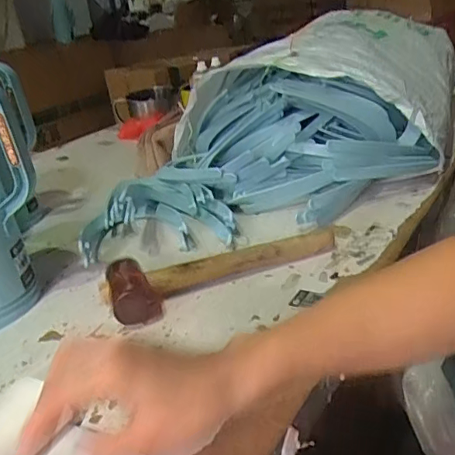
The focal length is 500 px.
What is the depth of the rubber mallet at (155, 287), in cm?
61.0
